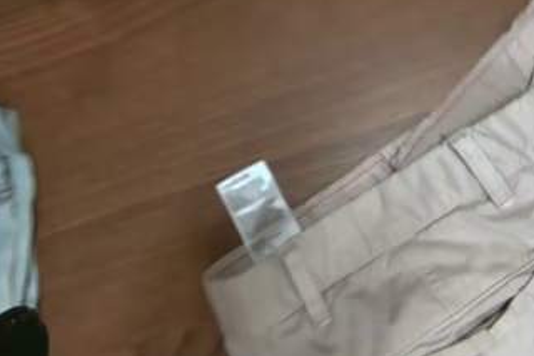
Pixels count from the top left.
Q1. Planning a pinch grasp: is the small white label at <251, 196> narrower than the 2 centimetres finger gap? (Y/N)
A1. N

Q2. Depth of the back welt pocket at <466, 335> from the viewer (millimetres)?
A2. Around 341 millimetres.

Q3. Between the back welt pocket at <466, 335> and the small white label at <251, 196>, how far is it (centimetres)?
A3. The distance is about 16.5 centimetres.

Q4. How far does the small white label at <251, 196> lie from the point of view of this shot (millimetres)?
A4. That's 368 millimetres.

